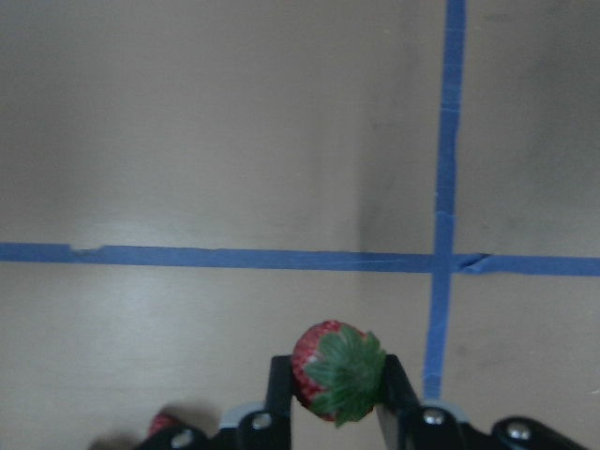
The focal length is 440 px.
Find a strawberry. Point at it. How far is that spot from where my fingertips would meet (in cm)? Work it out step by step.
Where the fingertips would meet: pixel (334, 383), depth ~ 16.0 cm
Strawberry: pixel (338, 360), depth ~ 13.7 cm
Forward = object depth - fingertip depth = 13.7 - 16.0 = -2.3 cm
Right of the fingertips ~ 0.0 cm
Down from the fingertips ~ -1.5 cm
Total distance = sqrt(forward**2 + right**2 + down**2) = sqrt((-2.3)**2 + 0.0**2 + (-1.5)**2) = 2.7 cm
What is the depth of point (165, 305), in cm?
22.7
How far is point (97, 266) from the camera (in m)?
0.224
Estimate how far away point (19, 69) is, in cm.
20.8
